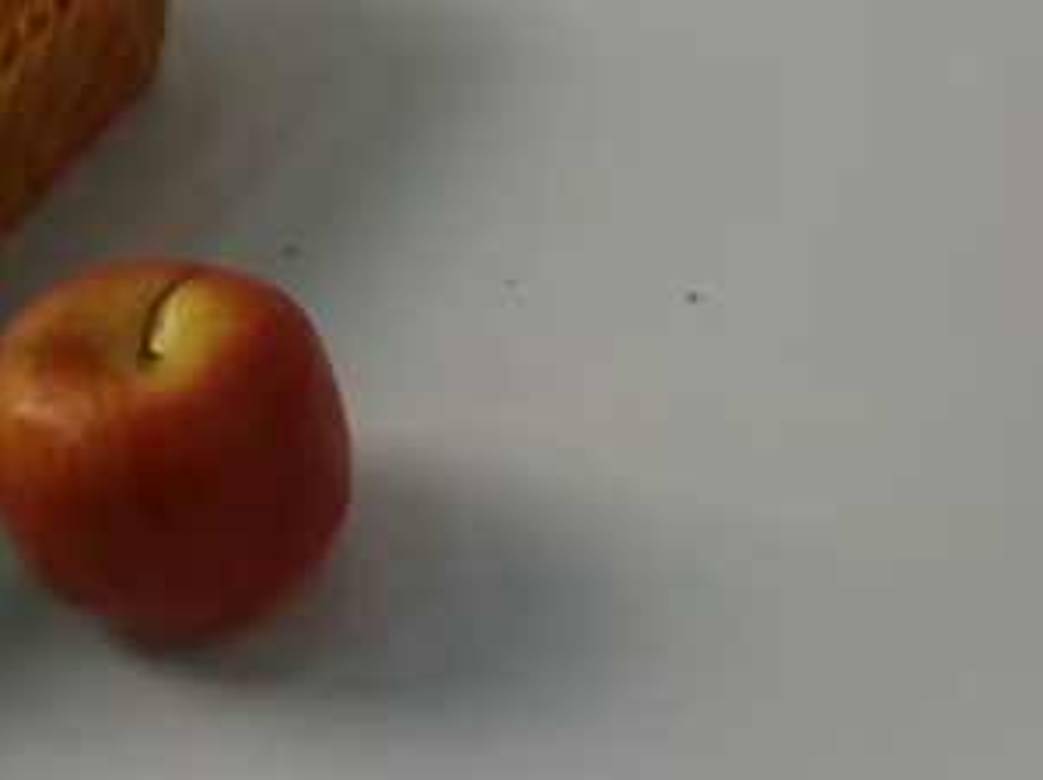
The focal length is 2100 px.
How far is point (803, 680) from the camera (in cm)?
46.3
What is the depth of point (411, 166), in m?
0.588
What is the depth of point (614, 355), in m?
0.534
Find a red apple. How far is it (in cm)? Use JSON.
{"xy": [159, 407], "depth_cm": 43.7}
